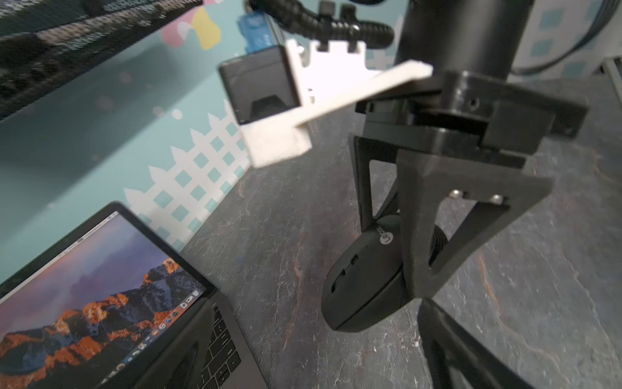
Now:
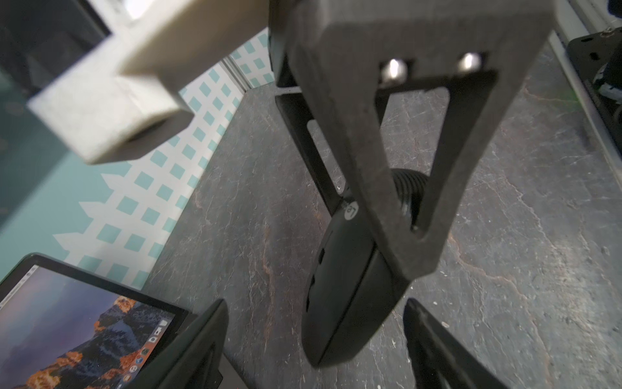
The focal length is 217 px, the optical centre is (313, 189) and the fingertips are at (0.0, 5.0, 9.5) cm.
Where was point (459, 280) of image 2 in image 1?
[495, 340]
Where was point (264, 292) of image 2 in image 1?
[292, 293]
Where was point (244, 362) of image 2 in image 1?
[262, 353]
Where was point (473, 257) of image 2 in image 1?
[514, 321]
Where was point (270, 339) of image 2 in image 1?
[290, 339]
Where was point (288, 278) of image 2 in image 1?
[317, 287]
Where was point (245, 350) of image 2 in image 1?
[265, 342]
